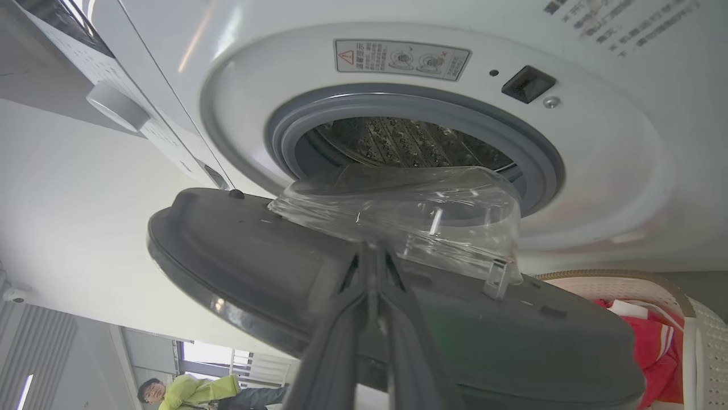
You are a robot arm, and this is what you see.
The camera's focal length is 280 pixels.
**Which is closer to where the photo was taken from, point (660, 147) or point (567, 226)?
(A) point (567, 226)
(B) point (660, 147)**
B

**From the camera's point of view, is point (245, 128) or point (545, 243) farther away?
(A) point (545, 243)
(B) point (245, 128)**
A

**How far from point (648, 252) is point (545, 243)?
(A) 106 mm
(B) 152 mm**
A

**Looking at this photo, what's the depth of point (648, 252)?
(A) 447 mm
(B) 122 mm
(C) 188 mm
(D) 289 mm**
D

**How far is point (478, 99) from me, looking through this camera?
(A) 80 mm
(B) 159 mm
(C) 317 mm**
B

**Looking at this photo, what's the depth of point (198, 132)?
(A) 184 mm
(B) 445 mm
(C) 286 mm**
C

